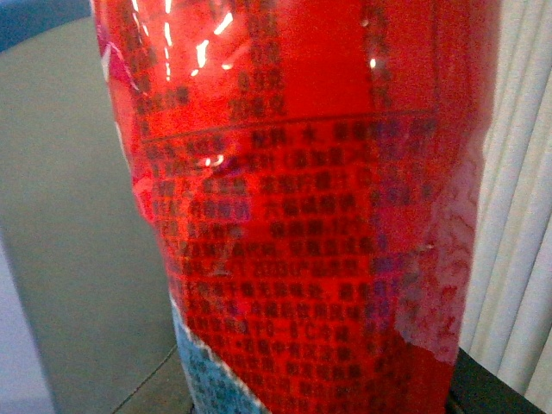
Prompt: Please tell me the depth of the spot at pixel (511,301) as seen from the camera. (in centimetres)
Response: From where the picture was taken, the spot at pixel (511,301) is about 44 centimetres away.

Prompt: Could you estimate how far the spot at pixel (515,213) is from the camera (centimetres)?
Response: The distance between the lens and the spot at pixel (515,213) is 42 centimetres.

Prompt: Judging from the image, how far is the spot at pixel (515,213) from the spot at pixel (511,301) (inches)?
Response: The real-world distance between the spot at pixel (515,213) and the spot at pixel (511,301) is approximately 5 inches.

